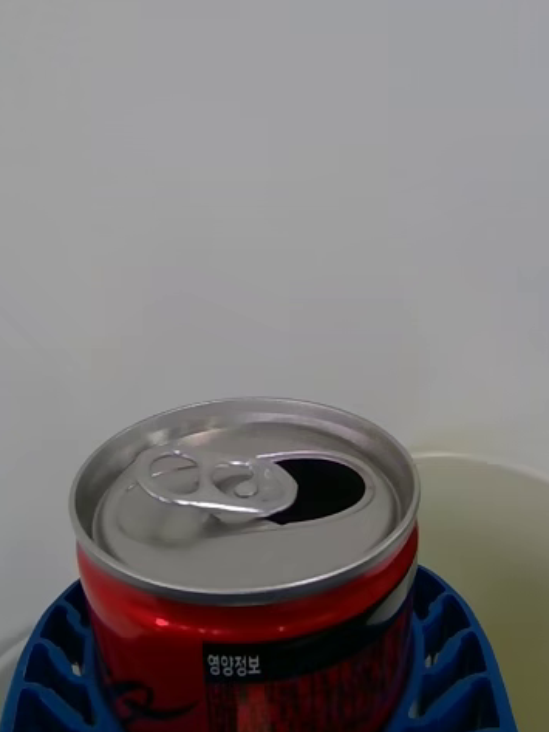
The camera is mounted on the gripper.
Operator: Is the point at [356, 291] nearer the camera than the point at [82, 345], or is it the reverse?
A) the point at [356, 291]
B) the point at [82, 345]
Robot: B)
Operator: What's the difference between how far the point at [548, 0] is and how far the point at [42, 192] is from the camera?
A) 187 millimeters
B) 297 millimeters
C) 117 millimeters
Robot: C)
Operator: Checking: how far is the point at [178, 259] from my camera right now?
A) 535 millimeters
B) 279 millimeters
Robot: B)
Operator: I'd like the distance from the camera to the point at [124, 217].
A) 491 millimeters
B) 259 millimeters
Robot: B)
